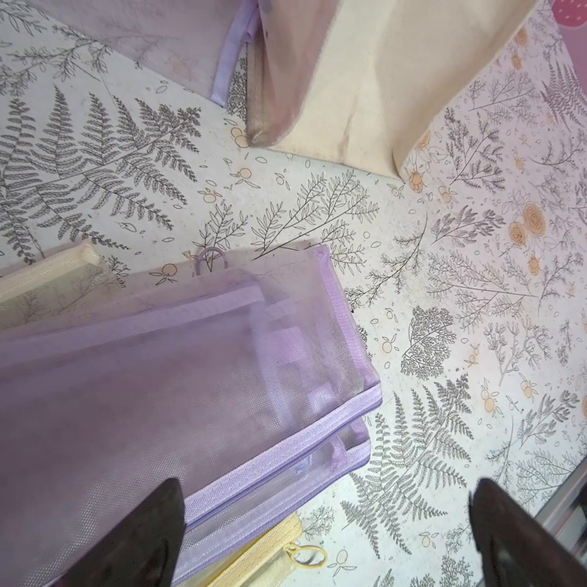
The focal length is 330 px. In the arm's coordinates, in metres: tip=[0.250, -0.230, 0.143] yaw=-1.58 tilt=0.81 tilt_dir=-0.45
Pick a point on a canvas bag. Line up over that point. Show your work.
Canvas bag: at (355, 68)
Where the gripper would land: (247, 436)
Error right in the picture ≈ 0.043 m
Error up in the picture ≈ 0.220 m
Picture right, in the arm's axes = (cos(yaw), sin(yaw)) = (cos(-1.58), sin(-1.58)) = (-0.009, -1.000)
Picture up, in the arm's axes = (-sin(yaw), cos(yaw)) = (1.000, -0.009)
Move = error right * picture right + error up * picture up = 0.043 * (-0.009, -1.000) + 0.220 * (1.000, -0.009) = (0.220, -0.045) m
Goal = tip + move = (0.250, -0.230) + (0.220, -0.045) = (0.470, -0.275) m
Distance to move = sqrt(0.220^2 + (-0.045)^2) = 0.225 m
Lined up to begin with (within 0.02 m)? 0.225 >= 0.02, so no
